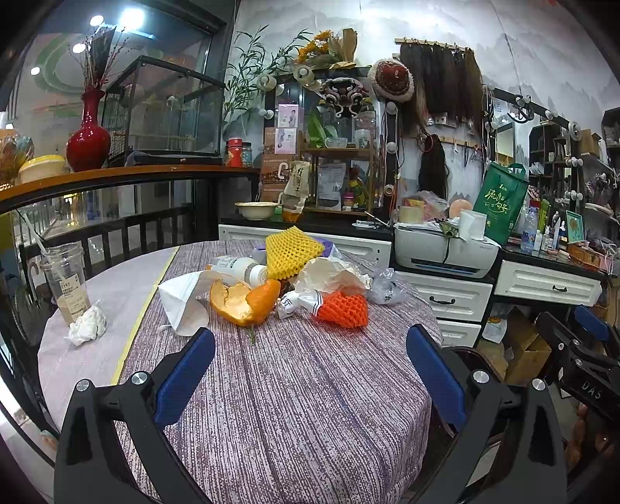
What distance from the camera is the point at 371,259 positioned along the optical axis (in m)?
0.868

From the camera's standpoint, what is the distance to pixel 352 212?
3.342ft

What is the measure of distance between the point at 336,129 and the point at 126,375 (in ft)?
4.127

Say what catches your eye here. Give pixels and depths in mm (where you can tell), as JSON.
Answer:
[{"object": "table", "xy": [295, 407], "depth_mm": 195}, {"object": "orange foam net", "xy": [343, 308]}, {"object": "plastic cup", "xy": [66, 279]}, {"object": "yellow foam net", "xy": [293, 252]}, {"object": "white paper mask", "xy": [186, 302]}, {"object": "crumpled tissue", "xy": [87, 324]}]

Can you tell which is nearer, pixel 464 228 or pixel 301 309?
pixel 301 309

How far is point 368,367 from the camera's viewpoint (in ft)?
0.825

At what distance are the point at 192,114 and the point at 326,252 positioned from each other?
1.296 metres

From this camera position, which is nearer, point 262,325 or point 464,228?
point 262,325

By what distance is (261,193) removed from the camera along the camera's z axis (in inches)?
49.40

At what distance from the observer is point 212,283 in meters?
0.327

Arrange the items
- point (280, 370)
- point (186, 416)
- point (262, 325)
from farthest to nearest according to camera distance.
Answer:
point (262, 325) → point (280, 370) → point (186, 416)

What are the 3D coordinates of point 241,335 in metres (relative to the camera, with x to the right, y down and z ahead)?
(-0.094, 0.102, 0.302)

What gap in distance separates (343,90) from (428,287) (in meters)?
0.968

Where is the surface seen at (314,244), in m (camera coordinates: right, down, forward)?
(0.006, -0.027, 0.398)

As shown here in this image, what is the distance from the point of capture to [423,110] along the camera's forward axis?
3.038 feet

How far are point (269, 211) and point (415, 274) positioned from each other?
658 mm

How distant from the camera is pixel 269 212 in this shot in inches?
40.00

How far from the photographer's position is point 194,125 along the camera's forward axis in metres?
1.096
